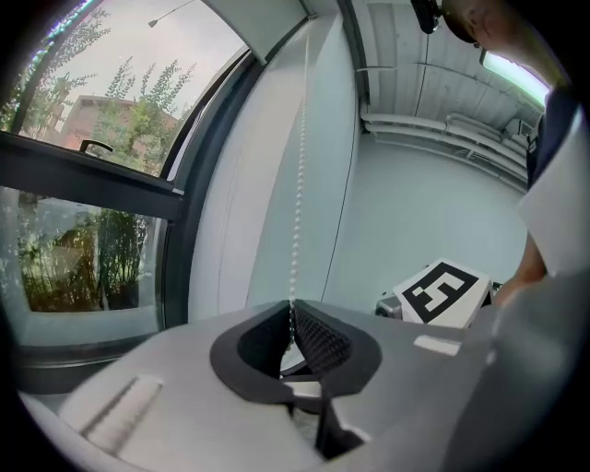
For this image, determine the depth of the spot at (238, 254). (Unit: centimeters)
That's 25.9 centimeters.
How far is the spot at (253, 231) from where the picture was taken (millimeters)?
About 245 millimeters.
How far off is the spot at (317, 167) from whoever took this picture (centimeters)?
That's 41.6 centimeters.
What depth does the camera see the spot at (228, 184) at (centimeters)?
Its depth is about 30.2 centimeters.
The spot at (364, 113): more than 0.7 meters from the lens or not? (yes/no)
Yes.
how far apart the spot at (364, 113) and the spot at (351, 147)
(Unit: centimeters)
About 84.3 centimeters.
